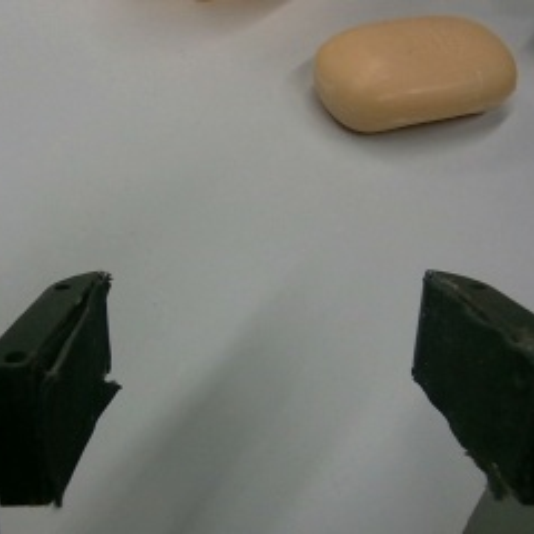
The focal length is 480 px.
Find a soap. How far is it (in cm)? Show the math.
Position in the image: (414, 70)
Opposite edges: (314, 89), (511, 52)
Size in the image = √((511 − 314)² + (89 − 52)²) = 200 px
Real size ≈ 9.5 cm
Distance = focal length × real size / size in the image = 480 × 9.5 / 200 = 22.8 cm
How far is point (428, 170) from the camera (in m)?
0.214
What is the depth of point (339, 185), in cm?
20.4
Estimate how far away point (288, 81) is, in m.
0.241
